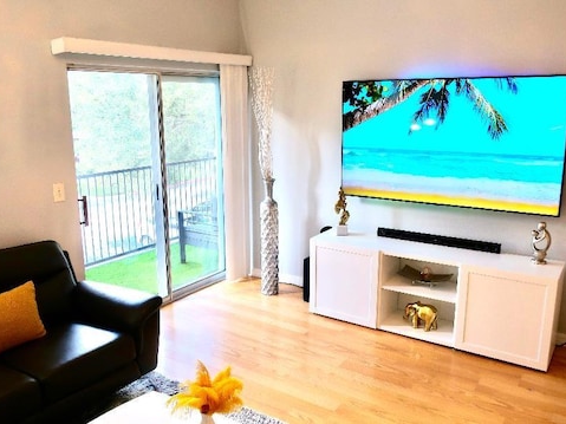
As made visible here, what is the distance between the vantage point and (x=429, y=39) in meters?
3.61

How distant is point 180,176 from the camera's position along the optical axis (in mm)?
4258

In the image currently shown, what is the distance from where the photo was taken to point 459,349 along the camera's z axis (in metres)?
3.38

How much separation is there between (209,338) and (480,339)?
70.1 inches

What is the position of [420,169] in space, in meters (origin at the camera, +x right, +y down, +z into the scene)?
(0.97, -0.30, 3.68)

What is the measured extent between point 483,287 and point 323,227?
147 centimetres

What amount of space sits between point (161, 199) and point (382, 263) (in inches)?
68.8

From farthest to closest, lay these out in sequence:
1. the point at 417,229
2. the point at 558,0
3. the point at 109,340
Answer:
the point at 417,229 → the point at 558,0 → the point at 109,340

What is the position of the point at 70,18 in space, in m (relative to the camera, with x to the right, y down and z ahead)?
(-1.34, -1.22, 3.22)

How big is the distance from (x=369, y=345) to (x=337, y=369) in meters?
0.40

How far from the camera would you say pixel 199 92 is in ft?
14.2

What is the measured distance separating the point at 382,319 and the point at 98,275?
2.70 m

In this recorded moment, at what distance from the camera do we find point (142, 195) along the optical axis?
16.1 feet

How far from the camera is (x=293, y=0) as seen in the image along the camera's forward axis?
13.7 feet

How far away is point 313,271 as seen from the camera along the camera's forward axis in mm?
3901

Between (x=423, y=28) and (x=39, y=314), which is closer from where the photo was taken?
(x=39, y=314)

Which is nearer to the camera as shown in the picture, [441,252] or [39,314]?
[39,314]

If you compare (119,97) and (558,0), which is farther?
(119,97)

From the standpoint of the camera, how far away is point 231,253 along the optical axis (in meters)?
4.62

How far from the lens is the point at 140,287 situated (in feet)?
15.2

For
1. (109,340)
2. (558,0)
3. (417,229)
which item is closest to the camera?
(109,340)

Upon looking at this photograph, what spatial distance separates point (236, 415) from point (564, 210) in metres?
2.38

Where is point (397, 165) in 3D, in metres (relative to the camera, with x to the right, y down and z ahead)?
(0.83, -0.34, 3.78)
